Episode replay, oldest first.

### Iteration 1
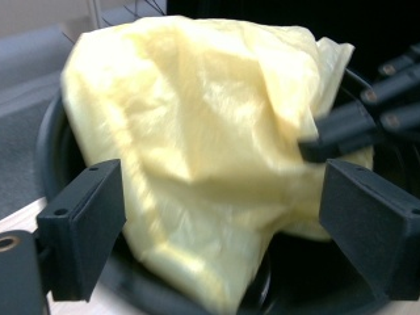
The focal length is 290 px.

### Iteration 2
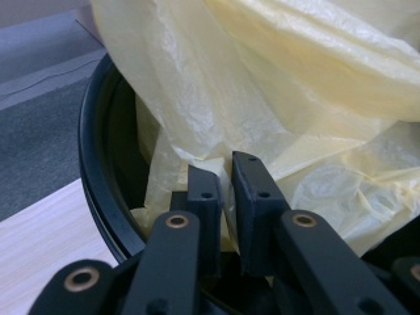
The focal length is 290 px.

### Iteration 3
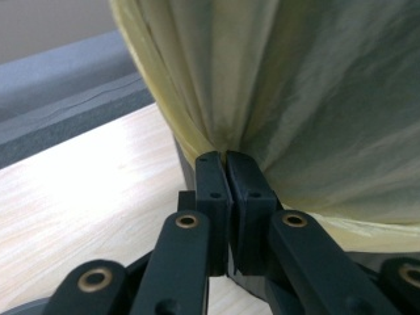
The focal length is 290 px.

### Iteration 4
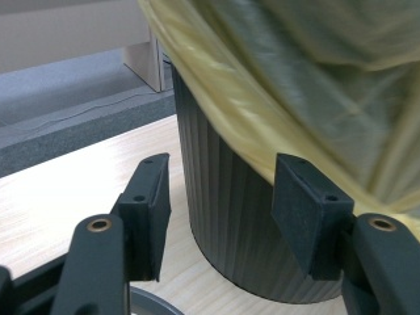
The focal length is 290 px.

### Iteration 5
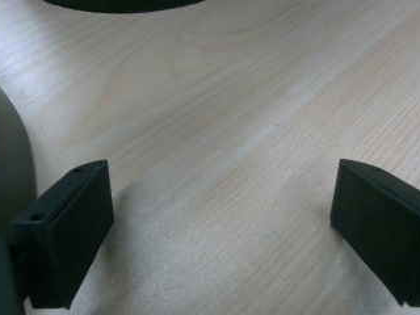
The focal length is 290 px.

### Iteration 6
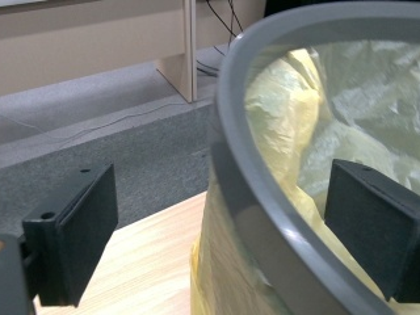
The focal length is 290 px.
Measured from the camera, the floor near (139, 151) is 145.4 centimeters away.
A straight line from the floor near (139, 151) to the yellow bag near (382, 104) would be 133.2 centimeters long.
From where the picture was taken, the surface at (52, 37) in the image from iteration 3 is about 127.3 centimeters away.
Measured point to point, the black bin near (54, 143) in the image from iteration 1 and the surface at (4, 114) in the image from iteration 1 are 153.6 centimeters apart.
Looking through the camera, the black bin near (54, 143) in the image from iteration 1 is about 16.8 centimeters away.
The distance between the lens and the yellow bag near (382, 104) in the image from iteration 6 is 21.5 centimeters.
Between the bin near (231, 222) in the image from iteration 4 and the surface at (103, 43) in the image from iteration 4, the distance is 150.5 centimeters.
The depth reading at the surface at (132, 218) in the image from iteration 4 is 7.6 centimeters.
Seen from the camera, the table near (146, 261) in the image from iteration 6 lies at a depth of 36.4 centimeters.
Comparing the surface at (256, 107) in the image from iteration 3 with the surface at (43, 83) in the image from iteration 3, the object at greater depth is the surface at (43, 83) in the image from iteration 3.
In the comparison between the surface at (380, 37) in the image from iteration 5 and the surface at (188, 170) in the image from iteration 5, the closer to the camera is the surface at (188, 170) in the image from iteration 5.
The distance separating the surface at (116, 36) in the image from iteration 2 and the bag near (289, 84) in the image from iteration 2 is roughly 9.6 centimeters.
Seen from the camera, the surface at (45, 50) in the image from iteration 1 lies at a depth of 175.9 centimeters.
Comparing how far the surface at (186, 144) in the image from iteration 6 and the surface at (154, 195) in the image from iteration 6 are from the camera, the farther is the surface at (186, 144) in the image from iteration 6.
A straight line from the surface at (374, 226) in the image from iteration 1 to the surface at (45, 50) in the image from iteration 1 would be 212.0 centimeters long.
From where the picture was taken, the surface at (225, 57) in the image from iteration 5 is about 14.4 centimeters away.
